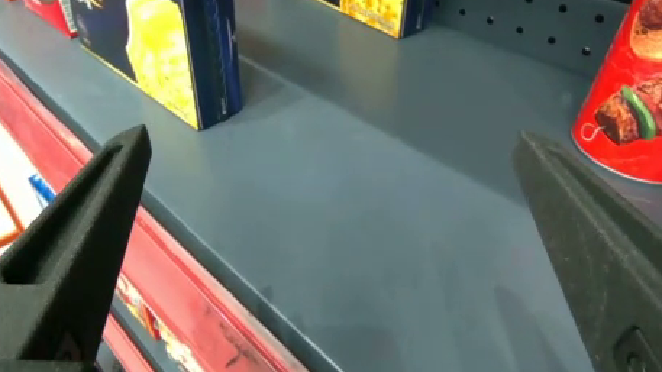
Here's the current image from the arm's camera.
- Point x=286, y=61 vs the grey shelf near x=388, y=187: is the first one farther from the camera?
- Yes
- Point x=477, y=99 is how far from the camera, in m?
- 0.314 m
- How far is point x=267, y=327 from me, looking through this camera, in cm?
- 20.2 cm
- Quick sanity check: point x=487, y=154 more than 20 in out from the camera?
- No
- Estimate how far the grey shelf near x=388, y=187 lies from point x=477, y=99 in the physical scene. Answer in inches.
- 4.4 in
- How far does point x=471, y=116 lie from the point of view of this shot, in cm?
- 29.5 cm
